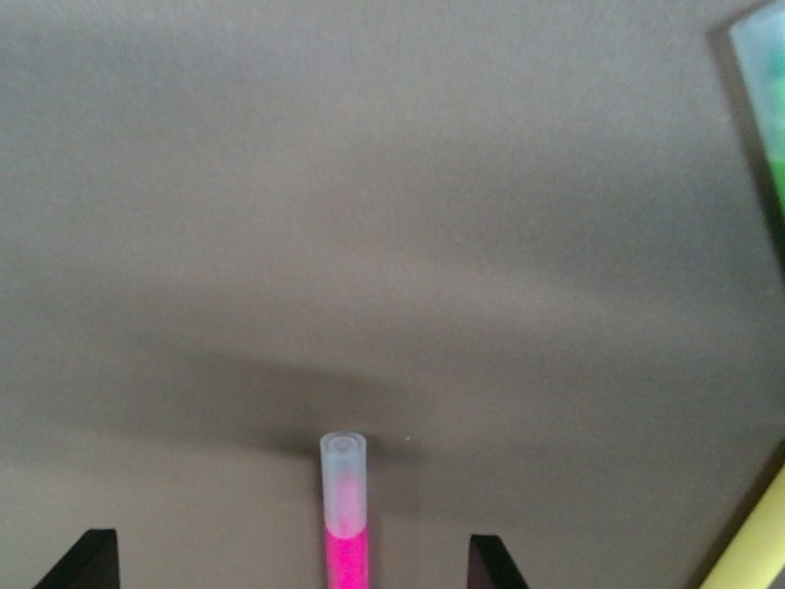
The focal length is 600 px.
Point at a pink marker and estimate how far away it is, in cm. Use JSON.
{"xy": [342, 450], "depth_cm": 20.1}
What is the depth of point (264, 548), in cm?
22.8
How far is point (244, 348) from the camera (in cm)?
19.2
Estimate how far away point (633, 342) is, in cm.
17.8
